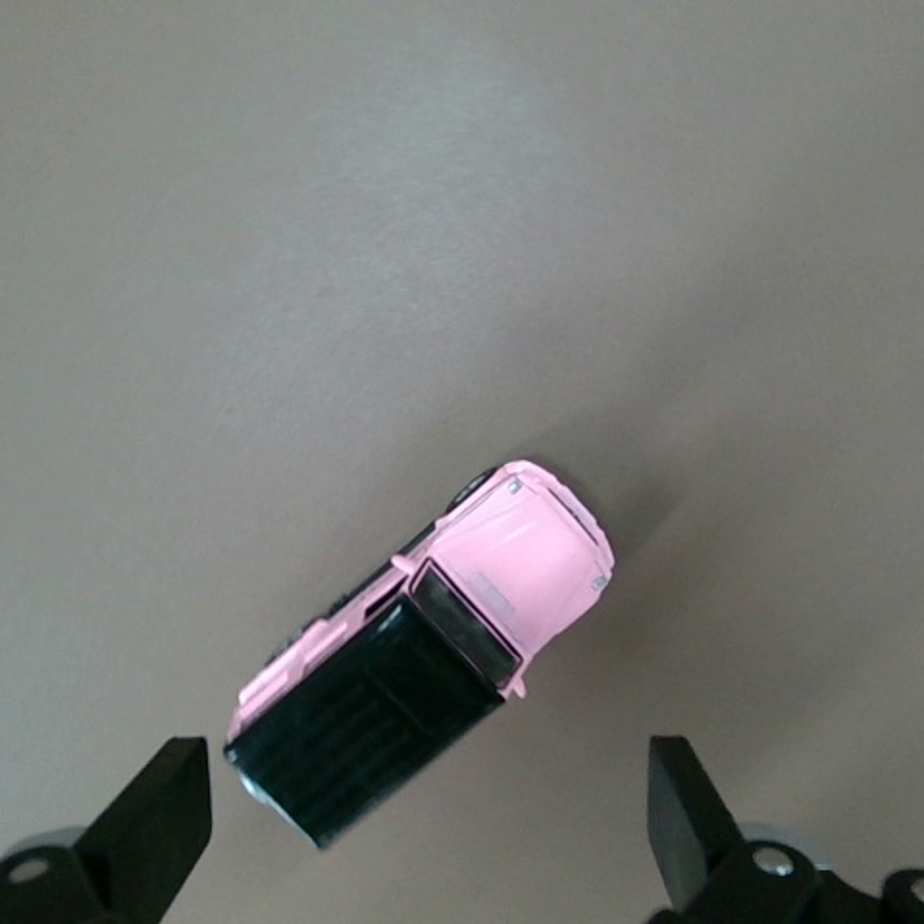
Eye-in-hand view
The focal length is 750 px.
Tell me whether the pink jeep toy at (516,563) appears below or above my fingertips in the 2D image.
The pink jeep toy at (516,563) appears above the fingertips in the 2D image.

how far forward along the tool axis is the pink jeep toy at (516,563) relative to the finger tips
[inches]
About 2.4 in, forward only.

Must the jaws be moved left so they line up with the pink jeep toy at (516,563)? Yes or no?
No.

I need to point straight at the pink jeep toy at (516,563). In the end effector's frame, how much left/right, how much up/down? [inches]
The gripper should go 0.9 in to the right and 1.2 in up.

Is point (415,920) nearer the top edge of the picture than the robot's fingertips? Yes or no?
No.

